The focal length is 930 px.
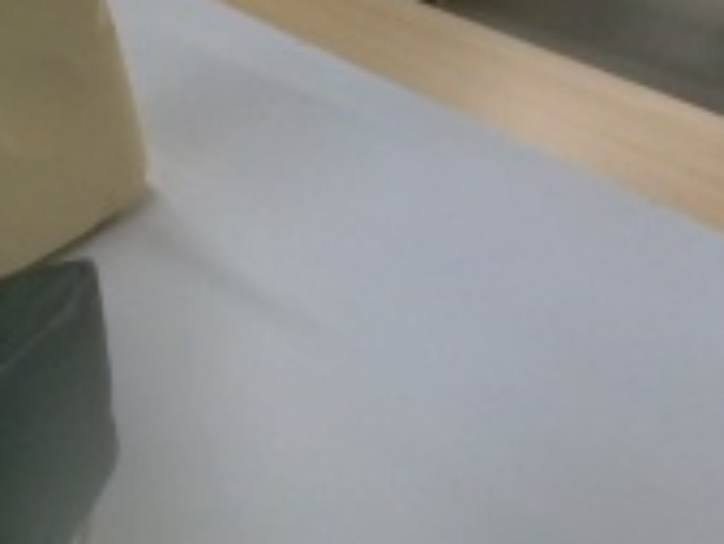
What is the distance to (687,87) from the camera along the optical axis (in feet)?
5.246

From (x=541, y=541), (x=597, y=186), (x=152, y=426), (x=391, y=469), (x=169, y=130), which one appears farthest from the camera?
(x=169, y=130)

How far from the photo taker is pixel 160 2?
19.75 inches

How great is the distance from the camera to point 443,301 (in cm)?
31.2

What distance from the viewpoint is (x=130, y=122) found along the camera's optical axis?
0.339m

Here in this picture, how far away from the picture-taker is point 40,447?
0.258 feet

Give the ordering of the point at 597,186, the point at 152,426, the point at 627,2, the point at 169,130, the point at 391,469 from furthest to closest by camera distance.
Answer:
the point at 627,2 > the point at 169,130 > the point at 597,186 > the point at 152,426 > the point at 391,469

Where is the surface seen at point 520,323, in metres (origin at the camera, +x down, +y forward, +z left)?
(0.017, 0.302, -0.052)

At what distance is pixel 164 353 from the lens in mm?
306

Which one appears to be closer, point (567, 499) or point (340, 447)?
point (567, 499)

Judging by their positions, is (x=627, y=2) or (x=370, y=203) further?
(x=627, y=2)

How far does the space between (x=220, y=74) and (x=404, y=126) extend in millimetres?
98

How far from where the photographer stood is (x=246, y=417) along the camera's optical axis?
28.4 cm

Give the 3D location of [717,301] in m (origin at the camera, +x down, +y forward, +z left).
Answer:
(0.010, 0.300, -0.119)

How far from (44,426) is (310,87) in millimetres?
357

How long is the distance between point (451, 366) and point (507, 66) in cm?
22.6

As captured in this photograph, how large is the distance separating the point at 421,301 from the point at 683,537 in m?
0.115

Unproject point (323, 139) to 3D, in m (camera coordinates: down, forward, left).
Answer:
(-0.055, 0.390, 0.015)

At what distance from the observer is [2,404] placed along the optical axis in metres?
0.073

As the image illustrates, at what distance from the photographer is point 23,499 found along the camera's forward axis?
0.077m

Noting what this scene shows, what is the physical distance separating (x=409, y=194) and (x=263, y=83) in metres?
0.109

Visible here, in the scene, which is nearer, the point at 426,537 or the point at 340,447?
the point at 426,537

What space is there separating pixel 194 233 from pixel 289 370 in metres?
0.080
